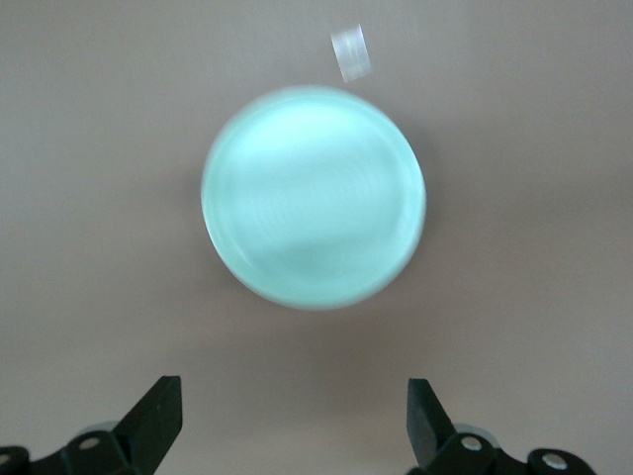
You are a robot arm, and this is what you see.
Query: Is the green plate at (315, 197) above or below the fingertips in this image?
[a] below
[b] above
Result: [b]
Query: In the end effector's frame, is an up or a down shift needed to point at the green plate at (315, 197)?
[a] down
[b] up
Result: [b]
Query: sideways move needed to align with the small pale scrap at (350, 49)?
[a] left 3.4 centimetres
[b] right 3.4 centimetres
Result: [b]
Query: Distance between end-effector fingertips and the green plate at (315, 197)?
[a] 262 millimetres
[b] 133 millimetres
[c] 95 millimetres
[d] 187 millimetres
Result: [d]
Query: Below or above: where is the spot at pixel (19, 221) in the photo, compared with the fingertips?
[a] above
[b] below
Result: [a]
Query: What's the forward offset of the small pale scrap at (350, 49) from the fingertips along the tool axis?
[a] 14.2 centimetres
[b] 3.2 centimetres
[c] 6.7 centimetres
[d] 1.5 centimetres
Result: [a]
